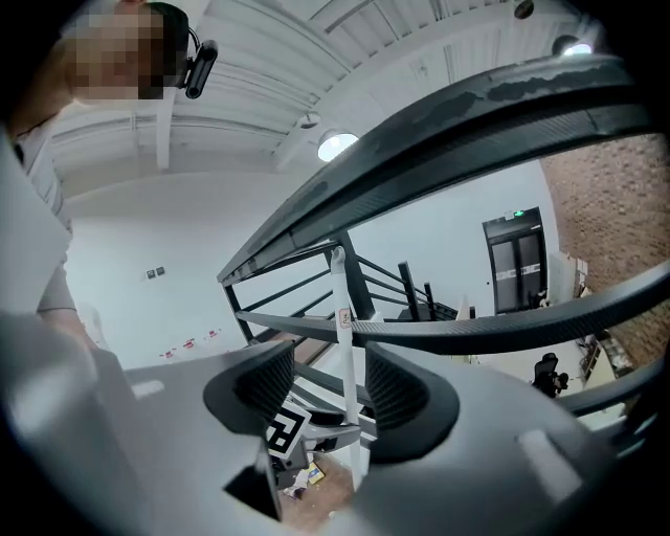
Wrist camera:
Taking point (359, 178) as the reference, how far behind it is point (357, 299) in depth in m? Number only.
1.41
Taking point (188, 297) as the reference, how far behind it is point (312, 134) in depth in m? Number only.
0.59
Taking point (352, 183) as the reference, how far behind it is point (293, 179) in depth in m? Number only.
2.82
Give me the depth of point (338, 177). [m] Number only.
0.15
What's the spatial distance between point (359, 178) and point (293, 179) in m? Number only.
3.38
What's the as-the-crow-flies distance from point (312, 134) to point (352, 183) in m? Number only.
2.80
